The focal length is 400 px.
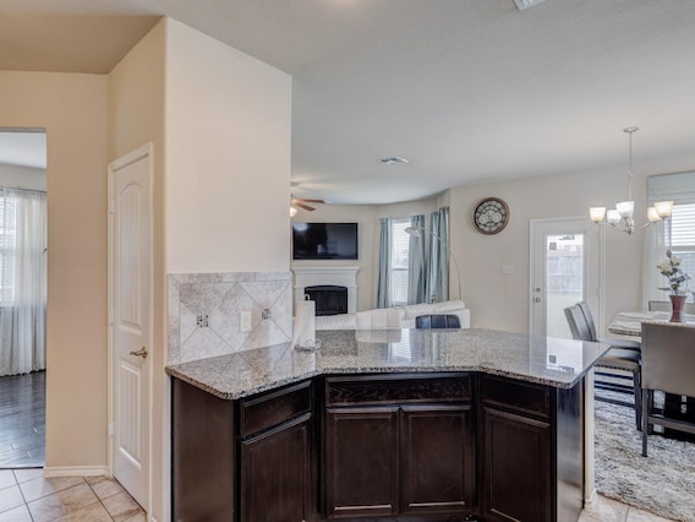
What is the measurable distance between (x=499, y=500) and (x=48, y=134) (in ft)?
11.5

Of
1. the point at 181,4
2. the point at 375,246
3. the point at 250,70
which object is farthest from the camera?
the point at 375,246

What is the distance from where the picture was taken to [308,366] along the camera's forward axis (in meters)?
1.99

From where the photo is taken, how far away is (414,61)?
8.18 ft

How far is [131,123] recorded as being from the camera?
94.2 inches

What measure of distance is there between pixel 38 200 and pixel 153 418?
4612 mm

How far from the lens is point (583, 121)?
3513 mm

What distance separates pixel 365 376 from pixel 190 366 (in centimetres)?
88

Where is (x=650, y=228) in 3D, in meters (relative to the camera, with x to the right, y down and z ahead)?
(3.66, -0.39, 4.75)

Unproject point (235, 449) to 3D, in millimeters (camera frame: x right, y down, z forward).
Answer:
(-467, 784, 1669)

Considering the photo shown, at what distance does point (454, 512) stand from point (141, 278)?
210 centimetres

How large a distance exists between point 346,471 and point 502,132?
10.8ft

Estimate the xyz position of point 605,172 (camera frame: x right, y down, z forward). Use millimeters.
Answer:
(3316, -1141, 5074)

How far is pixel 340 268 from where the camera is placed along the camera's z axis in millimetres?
8105

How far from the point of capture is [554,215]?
5491 mm

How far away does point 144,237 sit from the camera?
2.22m

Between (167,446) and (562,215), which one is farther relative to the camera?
(562,215)

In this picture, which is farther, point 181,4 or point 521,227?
point 521,227

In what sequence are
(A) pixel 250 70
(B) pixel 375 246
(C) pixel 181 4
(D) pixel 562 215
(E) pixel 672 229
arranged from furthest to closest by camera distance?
(B) pixel 375 246
(D) pixel 562 215
(E) pixel 672 229
(A) pixel 250 70
(C) pixel 181 4

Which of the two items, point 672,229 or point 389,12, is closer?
point 389,12

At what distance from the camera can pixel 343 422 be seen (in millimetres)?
2026

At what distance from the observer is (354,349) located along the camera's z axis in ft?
7.84

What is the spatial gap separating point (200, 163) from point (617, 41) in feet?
8.03
